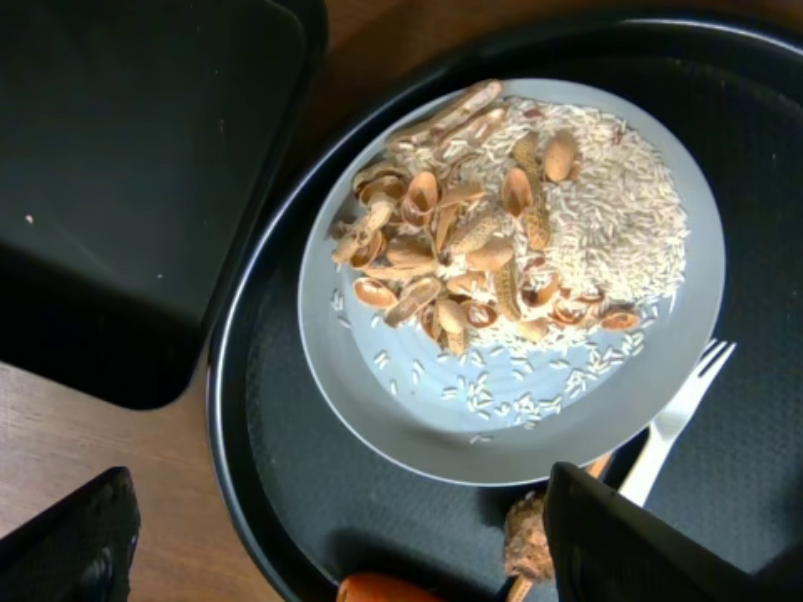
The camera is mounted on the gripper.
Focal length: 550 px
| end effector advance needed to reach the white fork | 14.7 centimetres |
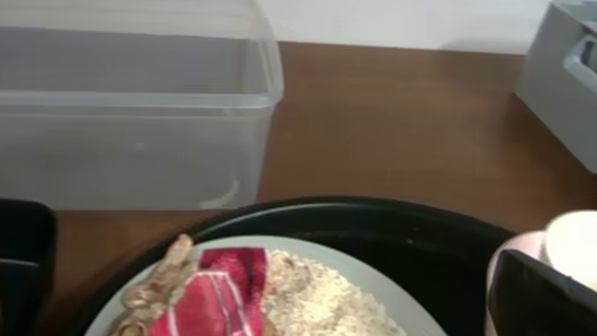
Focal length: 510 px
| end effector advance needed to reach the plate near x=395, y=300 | 13.1 centimetres |
